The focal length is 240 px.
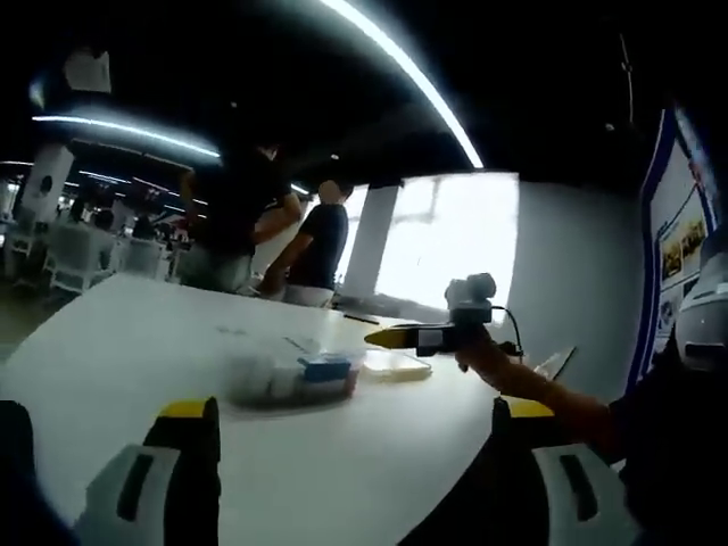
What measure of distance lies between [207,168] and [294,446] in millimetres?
1390

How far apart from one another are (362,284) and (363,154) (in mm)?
2073

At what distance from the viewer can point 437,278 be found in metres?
2.88

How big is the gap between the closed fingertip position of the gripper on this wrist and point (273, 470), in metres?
0.14

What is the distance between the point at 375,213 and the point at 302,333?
135.63 inches

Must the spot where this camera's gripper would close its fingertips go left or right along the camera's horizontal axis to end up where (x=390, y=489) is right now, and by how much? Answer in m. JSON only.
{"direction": "right", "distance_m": 0.031}

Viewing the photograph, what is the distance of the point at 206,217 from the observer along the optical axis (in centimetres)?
107.7

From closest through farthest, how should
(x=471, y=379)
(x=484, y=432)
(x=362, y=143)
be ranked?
(x=484, y=432), (x=471, y=379), (x=362, y=143)

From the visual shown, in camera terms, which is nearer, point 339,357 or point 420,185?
point 339,357

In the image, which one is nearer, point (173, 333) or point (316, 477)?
point (316, 477)

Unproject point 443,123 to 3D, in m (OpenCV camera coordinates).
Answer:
(0.980, -1.941, 2.248)

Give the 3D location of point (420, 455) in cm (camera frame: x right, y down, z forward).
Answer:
(7.3, 20.4, 23.3)

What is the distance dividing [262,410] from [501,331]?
2515 mm

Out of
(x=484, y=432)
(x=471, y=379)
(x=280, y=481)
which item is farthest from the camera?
(x=471, y=379)

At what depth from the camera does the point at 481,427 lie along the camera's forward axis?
0.32 meters

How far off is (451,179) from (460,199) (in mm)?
379

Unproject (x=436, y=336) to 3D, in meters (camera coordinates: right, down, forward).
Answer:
(0.099, 0.064, 0.298)

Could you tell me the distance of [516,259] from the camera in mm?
2163

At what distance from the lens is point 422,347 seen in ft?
0.97

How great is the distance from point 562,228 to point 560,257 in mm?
330

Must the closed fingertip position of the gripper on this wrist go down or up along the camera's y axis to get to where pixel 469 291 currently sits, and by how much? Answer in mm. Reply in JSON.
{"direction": "up", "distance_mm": 44}

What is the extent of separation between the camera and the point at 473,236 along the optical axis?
258.3 centimetres

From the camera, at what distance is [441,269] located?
284.9 cm

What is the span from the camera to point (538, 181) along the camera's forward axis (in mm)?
2006

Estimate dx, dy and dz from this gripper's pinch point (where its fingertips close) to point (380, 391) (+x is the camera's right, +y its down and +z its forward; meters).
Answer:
(0.040, 0.146, 0.296)

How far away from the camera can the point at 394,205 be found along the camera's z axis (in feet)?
11.78

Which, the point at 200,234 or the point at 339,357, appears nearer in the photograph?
the point at 339,357
